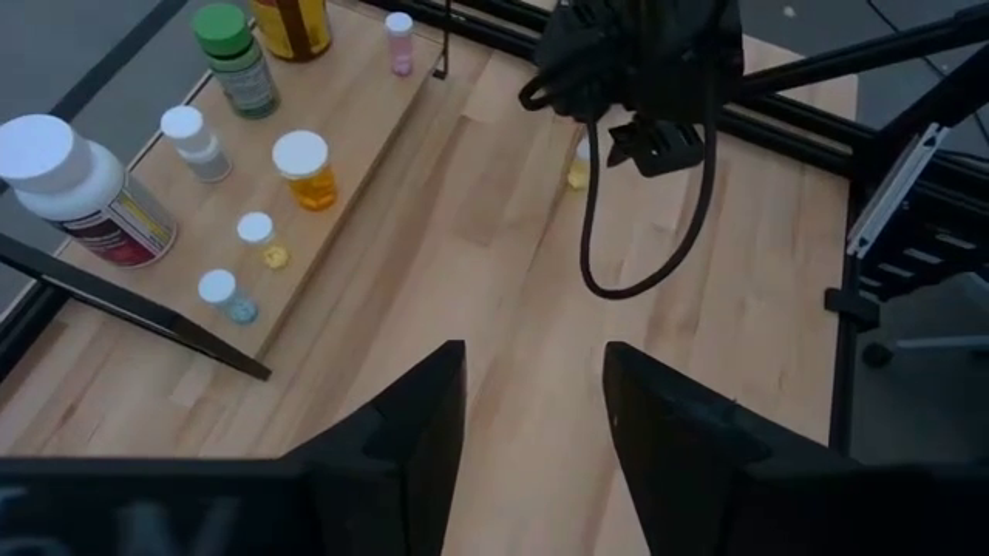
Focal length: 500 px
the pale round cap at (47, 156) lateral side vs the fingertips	left
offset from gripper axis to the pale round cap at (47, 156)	left by 303 mm, up by 23 mm
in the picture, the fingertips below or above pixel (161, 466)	above
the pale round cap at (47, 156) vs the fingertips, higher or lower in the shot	higher
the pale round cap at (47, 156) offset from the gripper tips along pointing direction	232 mm
